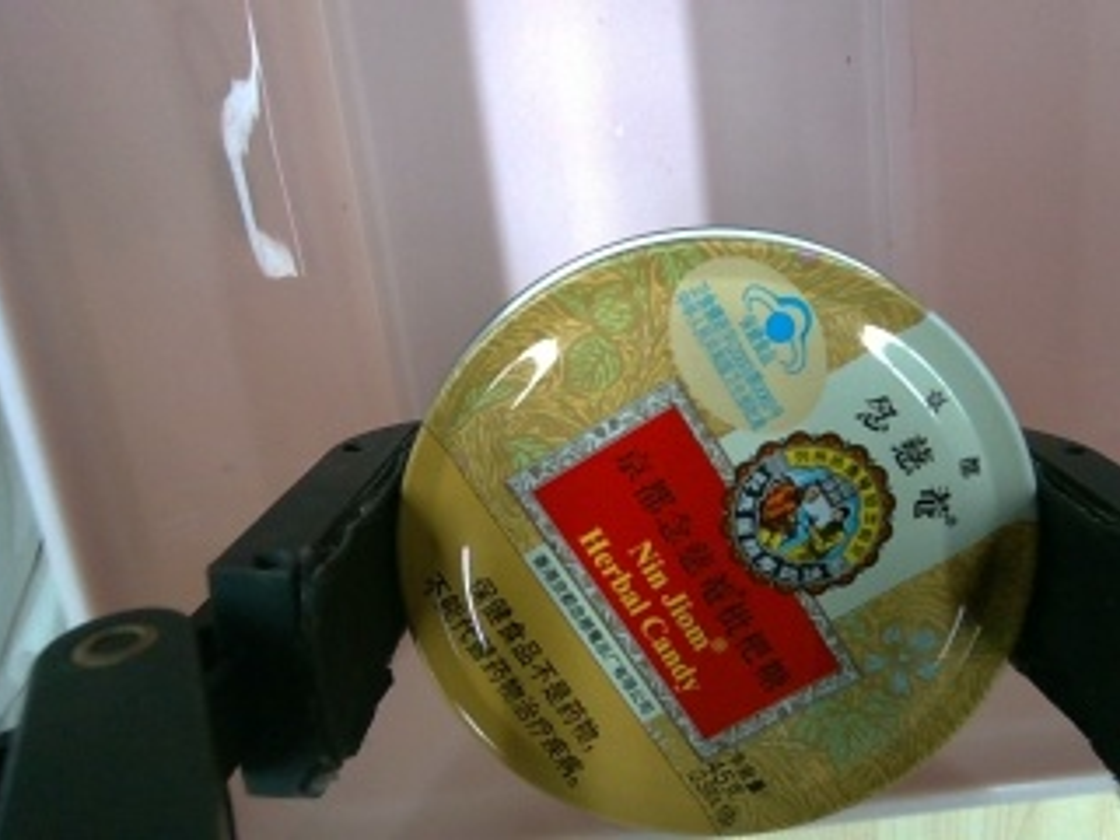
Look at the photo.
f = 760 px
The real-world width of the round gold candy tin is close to 5.9 cm.
